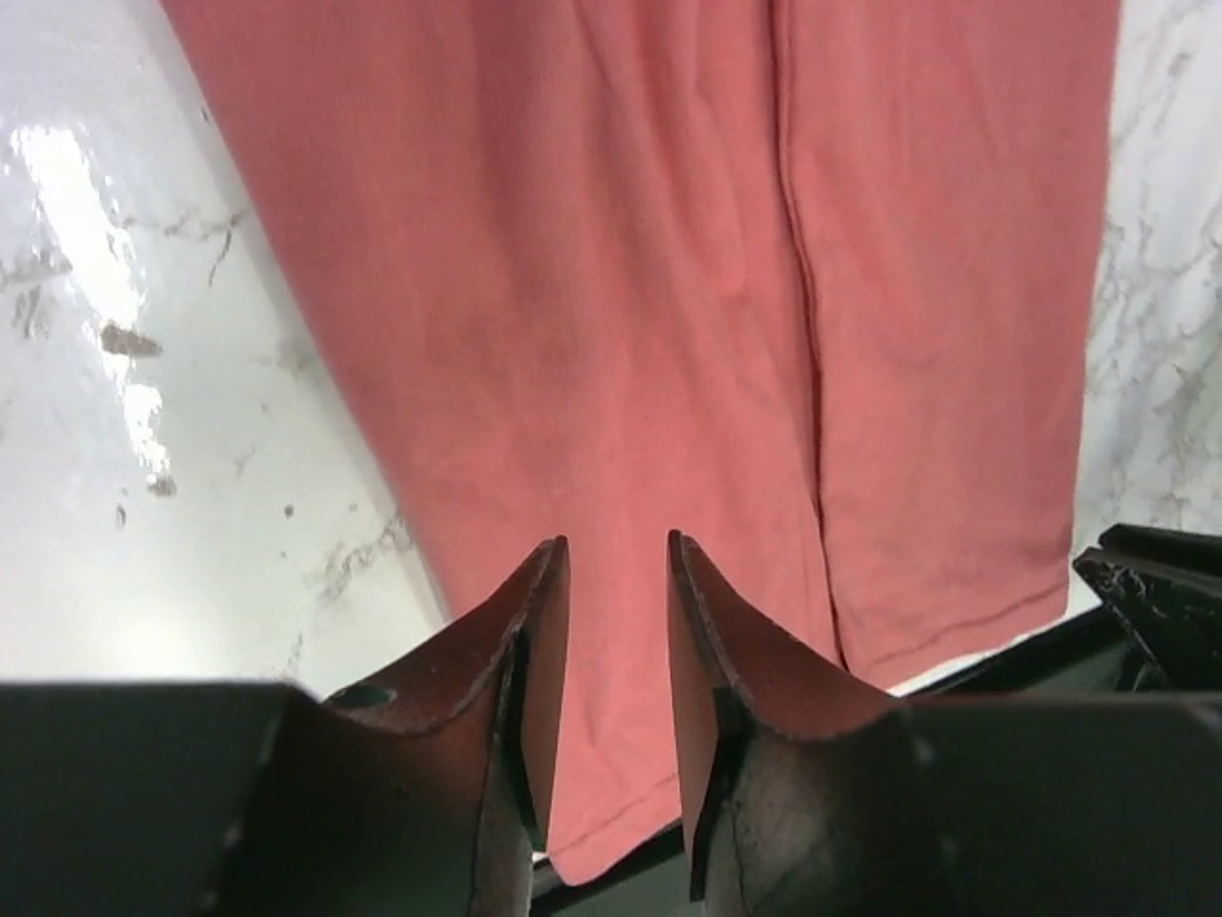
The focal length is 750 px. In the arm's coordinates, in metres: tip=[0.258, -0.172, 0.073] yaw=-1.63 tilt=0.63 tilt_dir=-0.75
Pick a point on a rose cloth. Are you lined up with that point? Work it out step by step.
Rose cloth: pixel (631, 289)
Going straight down, the gripper lands at: (519, 449)
Offset right in the picture ~ 0.033 m
Offset up in the picture ~ 0.040 m
Picture right, in the arm's axes = (cos(yaw), sin(yaw)) = (cos(-1.63), sin(-1.63)) = (-0.059, -0.998)
Picture up, in the arm's axes = (-sin(yaw), cos(yaw)) = (0.998, -0.059)
Move = offset right * picture right + offset up * picture up = 0.033 * (-0.059, -0.998) + 0.040 * (0.998, -0.059) = (0.038, -0.035) m
Target = tip + move = (0.258, -0.172) + (0.038, -0.035) = (0.296, -0.207) m
Distance to move = sqrt(0.038**2 + (-0.035)**2) = 0.052 m
Lined up (within 0.02 m)? 0.052 >= 0.02, so no
